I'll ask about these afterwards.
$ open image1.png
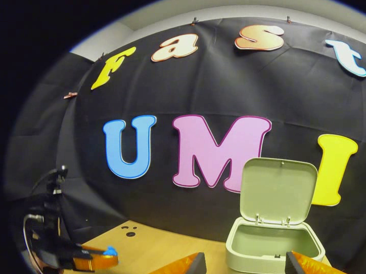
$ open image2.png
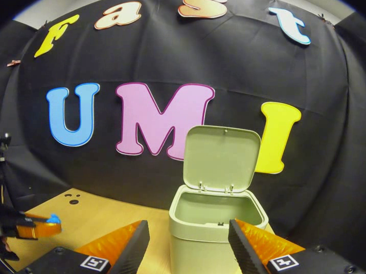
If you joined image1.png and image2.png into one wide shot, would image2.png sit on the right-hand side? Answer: yes
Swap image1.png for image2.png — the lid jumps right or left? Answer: left
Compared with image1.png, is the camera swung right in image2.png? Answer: yes
